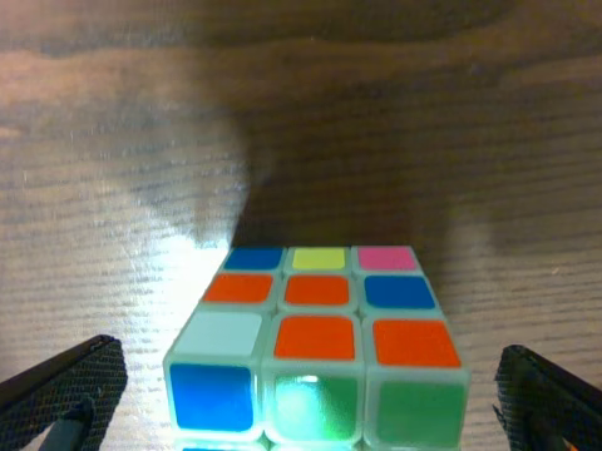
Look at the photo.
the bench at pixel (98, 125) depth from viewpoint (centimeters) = 11.8
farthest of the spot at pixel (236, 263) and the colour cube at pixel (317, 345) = spot at pixel (236, 263)
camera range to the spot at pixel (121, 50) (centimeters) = 11.1
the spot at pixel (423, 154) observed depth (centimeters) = 11.5
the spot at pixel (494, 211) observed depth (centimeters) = 11.9
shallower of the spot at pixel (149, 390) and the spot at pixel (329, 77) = spot at pixel (329, 77)
